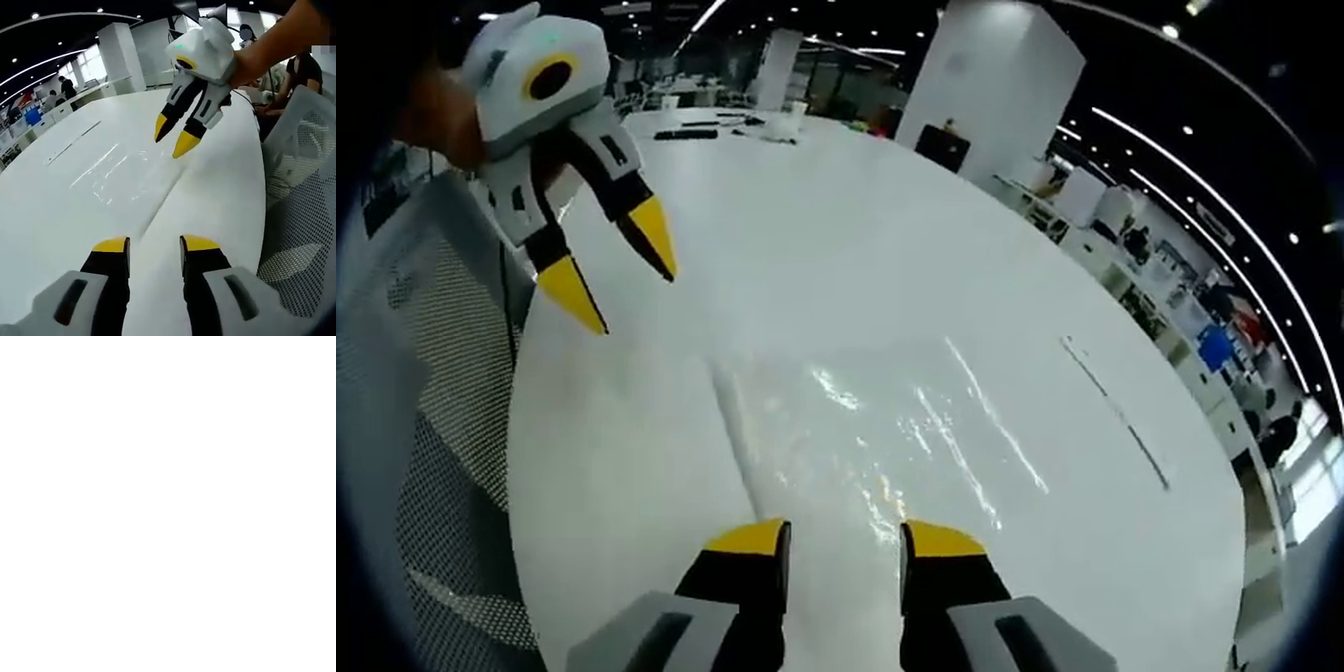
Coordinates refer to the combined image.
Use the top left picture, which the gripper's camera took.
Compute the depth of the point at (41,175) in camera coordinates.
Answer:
0.349 meters, roughly.
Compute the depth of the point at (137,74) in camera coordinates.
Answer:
3.432 meters, roughly.
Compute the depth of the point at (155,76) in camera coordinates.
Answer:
3.935 meters, roughly.
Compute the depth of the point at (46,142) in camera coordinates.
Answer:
0.583 meters, roughly.
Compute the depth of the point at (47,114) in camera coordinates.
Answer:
1.593 meters, roughly.
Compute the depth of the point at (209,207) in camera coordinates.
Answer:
0.204 meters, roughly.
